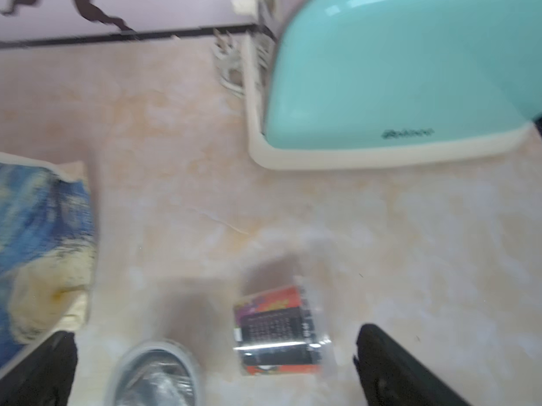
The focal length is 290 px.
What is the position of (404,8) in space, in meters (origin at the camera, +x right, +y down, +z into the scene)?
(0.080, -0.112, 0.191)

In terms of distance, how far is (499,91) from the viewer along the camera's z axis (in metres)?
0.267

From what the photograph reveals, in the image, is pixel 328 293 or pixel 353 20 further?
pixel 328 293

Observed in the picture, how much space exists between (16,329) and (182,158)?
212mm

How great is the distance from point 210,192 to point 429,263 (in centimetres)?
22.5

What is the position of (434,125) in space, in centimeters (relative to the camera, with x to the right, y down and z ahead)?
(14.4, -6.7, 29.1)

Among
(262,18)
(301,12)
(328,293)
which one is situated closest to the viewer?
(301,12)

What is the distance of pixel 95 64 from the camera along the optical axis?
372 mm

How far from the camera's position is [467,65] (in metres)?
0.235

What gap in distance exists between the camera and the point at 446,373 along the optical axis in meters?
0.284

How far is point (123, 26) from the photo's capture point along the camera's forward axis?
39.8 cm

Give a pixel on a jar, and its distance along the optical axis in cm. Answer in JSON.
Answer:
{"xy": [155, 405], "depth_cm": 19.8}

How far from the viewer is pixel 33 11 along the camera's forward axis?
356 mm

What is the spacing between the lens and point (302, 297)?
22.4 centimetres

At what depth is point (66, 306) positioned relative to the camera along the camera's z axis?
245 millimetres

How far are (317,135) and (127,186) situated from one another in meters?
0.213

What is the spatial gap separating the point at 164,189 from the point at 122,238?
6.7 cm

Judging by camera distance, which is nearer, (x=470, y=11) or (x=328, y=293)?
(x=470, y=11)
